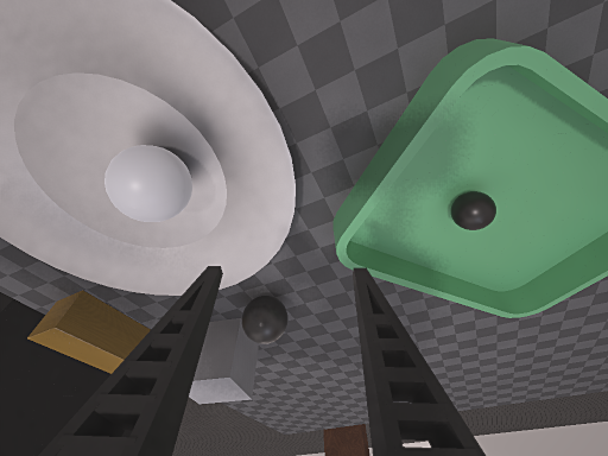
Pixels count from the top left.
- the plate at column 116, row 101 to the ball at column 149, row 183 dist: 52 mm
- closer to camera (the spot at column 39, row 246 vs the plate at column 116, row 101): the plate at column 116, row 101
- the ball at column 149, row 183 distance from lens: 134 mm
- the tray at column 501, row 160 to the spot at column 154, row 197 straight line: 204 mm
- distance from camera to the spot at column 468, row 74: 116 mm
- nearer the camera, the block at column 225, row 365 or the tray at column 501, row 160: the tray
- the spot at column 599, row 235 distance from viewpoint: 212 mm
